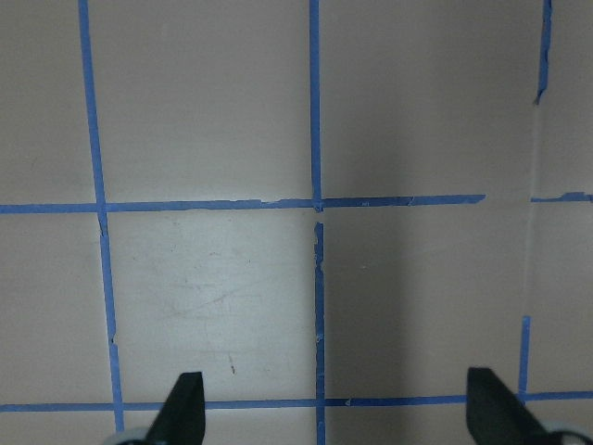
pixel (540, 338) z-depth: 19.8 inches
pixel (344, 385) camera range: 20.1 inches
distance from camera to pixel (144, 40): 17.7 inches
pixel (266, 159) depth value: 18.5 inches
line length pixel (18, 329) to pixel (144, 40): 14.1 inches
